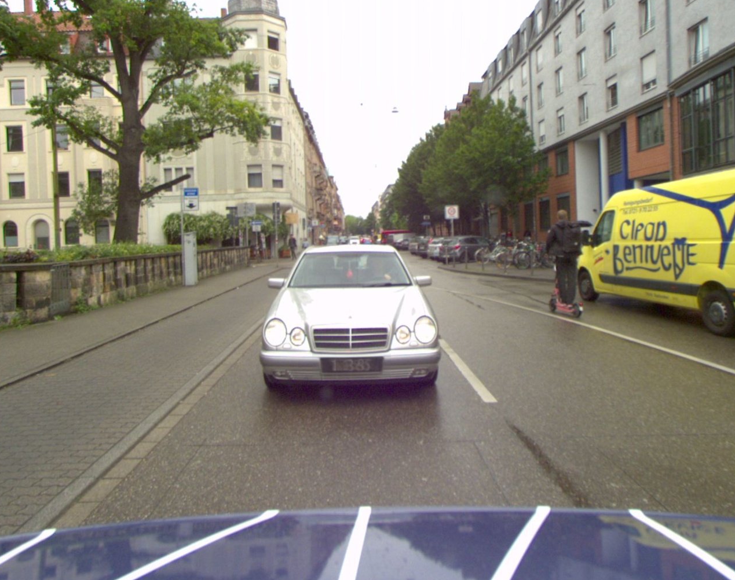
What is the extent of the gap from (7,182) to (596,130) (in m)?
42.1

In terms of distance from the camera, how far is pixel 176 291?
16.4 m

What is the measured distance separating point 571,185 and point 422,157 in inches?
1018

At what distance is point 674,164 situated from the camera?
22.8 metres

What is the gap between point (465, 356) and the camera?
7464 millimetres

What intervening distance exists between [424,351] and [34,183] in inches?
1740

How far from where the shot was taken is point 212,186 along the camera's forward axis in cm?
3998

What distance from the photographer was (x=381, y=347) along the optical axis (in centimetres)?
474

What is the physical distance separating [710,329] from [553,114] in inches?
1277

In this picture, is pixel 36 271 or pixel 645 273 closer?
pixel 645 273

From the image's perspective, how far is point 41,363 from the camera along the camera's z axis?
288 inches

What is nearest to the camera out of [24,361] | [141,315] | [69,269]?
[24,361]

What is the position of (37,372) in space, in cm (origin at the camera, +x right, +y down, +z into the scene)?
(-415, 101, 677)

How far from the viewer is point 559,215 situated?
121ft

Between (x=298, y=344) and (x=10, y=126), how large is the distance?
45.6 m

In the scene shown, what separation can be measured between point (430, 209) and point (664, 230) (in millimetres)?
52945

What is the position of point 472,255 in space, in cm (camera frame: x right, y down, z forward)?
(569, -193, 2806)

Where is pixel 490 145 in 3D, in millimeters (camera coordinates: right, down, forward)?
(7929, -9288, 32936)

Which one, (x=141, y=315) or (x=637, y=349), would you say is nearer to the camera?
(x=637, y=349)

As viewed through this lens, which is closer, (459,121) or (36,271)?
(36,271)

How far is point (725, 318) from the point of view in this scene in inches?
299

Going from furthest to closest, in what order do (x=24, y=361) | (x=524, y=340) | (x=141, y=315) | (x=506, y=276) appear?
(x=506, y=276) > (x=141, y=315) > (x=524, y=340) > (x=24, y=361)

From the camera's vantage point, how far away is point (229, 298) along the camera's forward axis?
14.9 metres
